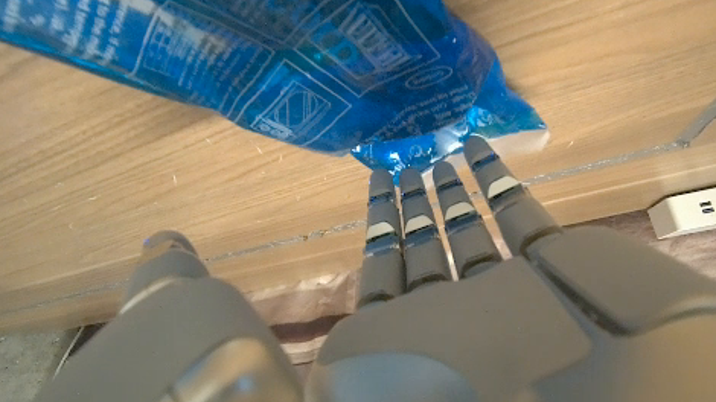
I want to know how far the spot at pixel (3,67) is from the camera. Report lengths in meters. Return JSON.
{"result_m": 0.146}

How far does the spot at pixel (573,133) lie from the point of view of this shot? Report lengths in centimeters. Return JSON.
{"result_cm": 22.5}

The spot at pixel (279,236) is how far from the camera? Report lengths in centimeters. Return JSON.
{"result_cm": 39.2}

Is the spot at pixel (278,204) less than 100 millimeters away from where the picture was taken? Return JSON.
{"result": false}

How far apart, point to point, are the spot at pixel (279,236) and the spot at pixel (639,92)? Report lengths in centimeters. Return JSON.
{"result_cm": 34.1}

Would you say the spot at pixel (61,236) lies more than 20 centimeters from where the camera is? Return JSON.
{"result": true}

